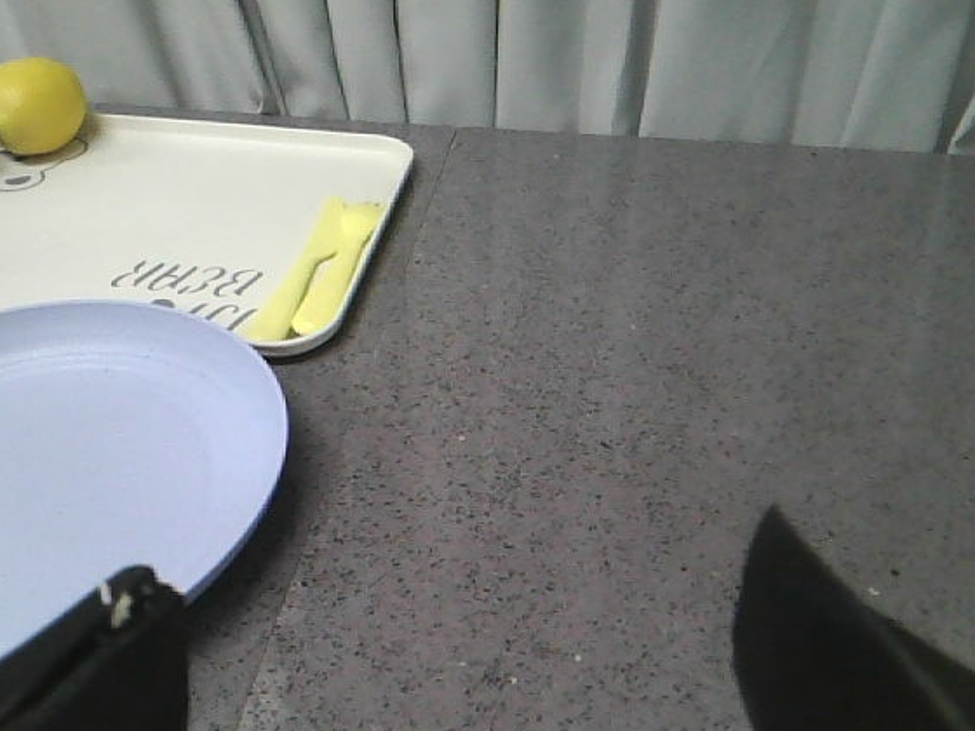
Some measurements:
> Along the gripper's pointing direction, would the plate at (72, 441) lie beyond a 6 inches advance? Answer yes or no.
yes
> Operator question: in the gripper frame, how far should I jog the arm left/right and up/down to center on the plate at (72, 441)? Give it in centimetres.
17.5 centimetres left and 9.5 centimetres down
